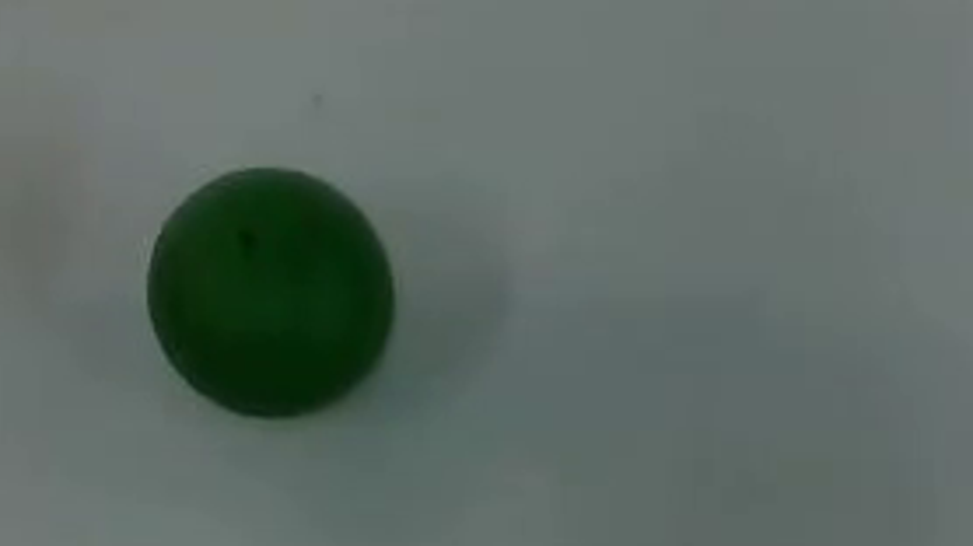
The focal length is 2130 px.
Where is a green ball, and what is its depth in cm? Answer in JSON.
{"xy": [267, 274], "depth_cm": 36.6}
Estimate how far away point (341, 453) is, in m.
0.398
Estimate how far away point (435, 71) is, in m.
0.426
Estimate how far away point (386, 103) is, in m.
0.424
